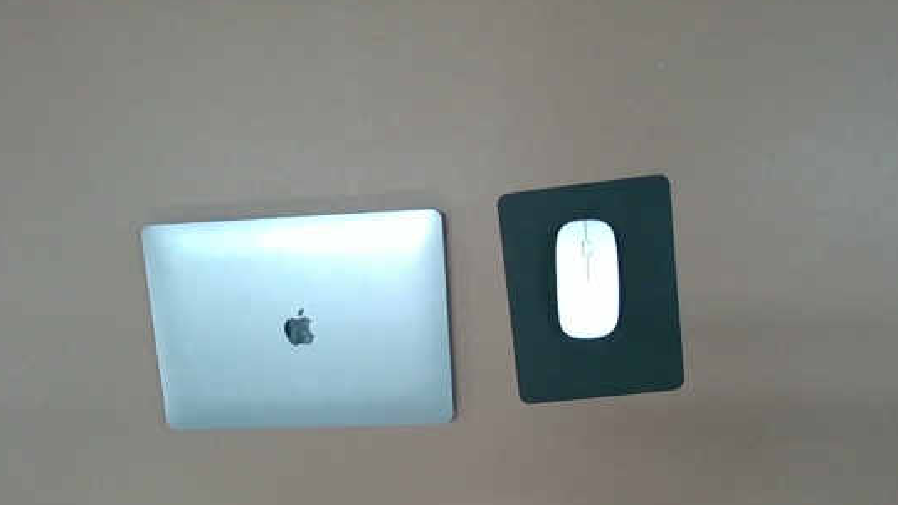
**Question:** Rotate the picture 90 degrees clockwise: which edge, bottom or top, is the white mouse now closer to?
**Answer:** bottom

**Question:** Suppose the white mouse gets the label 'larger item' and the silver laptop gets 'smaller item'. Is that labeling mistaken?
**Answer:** yes

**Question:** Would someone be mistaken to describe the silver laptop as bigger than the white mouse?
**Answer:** no

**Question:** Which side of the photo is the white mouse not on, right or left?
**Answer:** left

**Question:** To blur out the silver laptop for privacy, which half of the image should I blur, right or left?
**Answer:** left

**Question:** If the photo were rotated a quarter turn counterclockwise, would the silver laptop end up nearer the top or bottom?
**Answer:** bottom

